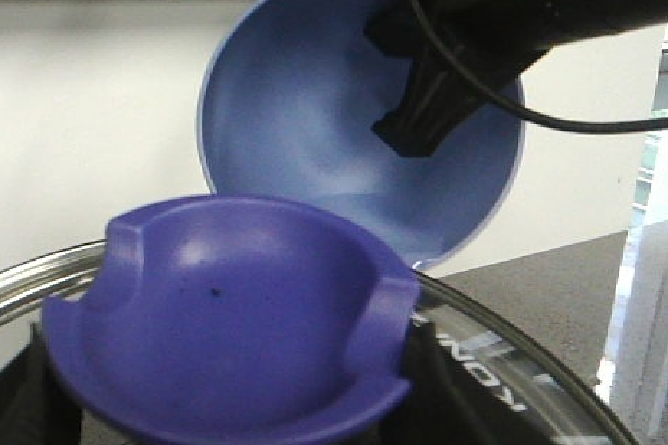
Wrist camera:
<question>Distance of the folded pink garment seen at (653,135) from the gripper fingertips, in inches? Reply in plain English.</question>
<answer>I'd need a view that shows the folded pink garment, and this one doesn't.</answer>
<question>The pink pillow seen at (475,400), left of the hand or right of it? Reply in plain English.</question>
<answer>I can't tell, because I don't see any pink pillow.</answer>
